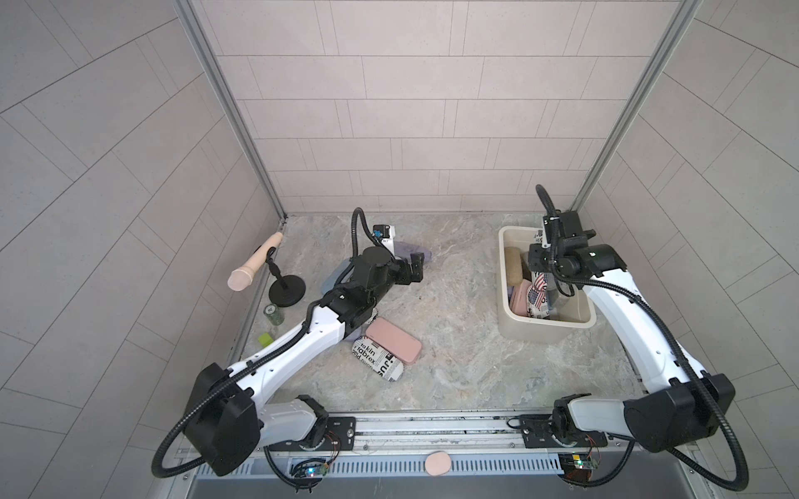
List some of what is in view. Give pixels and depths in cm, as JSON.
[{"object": "black microphone stand", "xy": [284, 292], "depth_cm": 96.5}, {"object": "green small object", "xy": [275, 315], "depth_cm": 87.5}, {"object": "newspaper case front", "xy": [389, 368], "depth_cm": 81.3}]
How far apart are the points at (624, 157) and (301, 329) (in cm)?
105.6
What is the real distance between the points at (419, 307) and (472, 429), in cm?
35.1
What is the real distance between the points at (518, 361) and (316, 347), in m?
0.601
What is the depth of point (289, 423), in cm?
55.1
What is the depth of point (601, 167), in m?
1.062
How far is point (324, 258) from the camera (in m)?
1.084
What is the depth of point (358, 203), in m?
1.228
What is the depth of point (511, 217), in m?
1.221
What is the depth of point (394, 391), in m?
0.806
